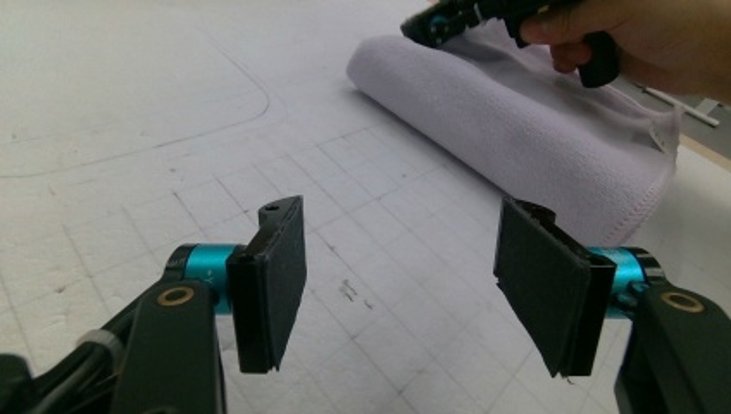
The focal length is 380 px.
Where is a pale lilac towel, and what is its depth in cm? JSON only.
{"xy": [557, 138], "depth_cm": 19.0}
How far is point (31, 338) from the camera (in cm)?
10.8
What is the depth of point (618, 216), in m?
0.176
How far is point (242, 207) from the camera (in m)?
0.163
